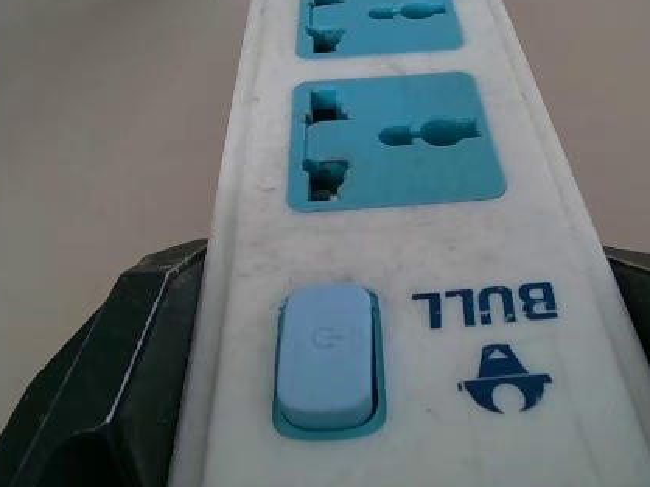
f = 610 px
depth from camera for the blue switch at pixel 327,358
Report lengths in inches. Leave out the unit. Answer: 2.7
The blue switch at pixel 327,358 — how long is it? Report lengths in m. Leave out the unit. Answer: 0.017
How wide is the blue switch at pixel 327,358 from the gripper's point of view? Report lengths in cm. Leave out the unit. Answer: 1.2
